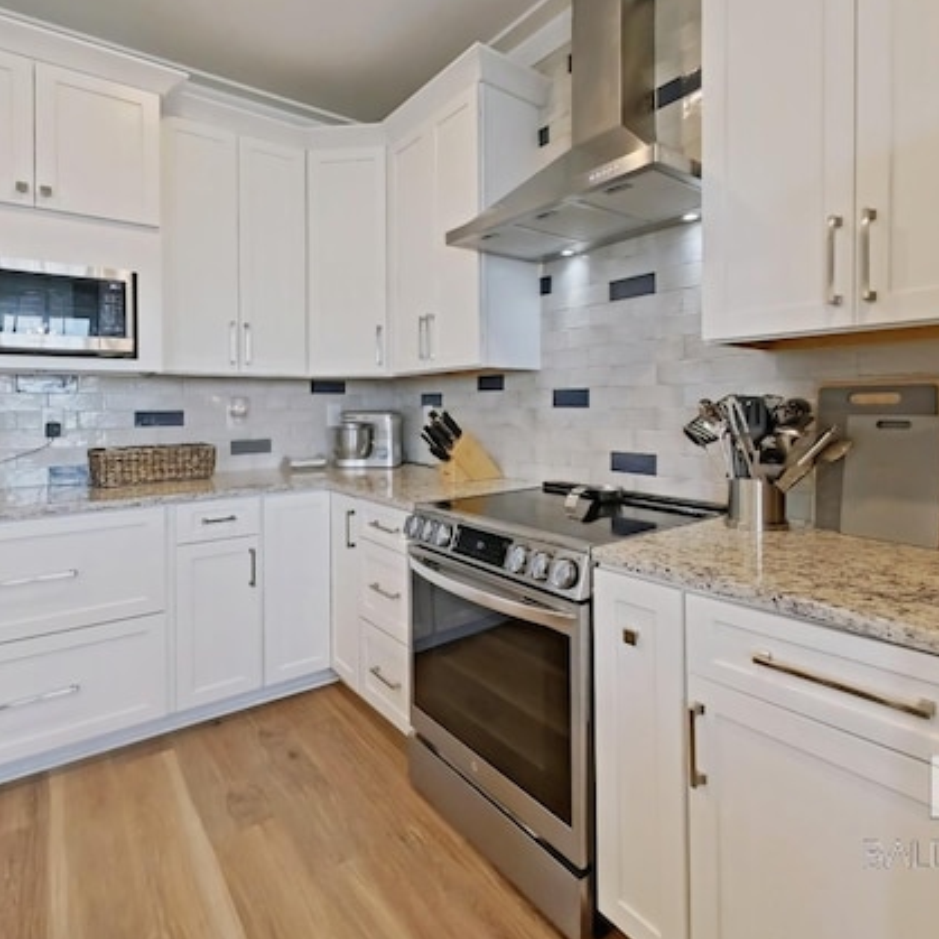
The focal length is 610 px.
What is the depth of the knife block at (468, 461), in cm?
262.9
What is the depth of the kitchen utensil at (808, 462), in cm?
150.6
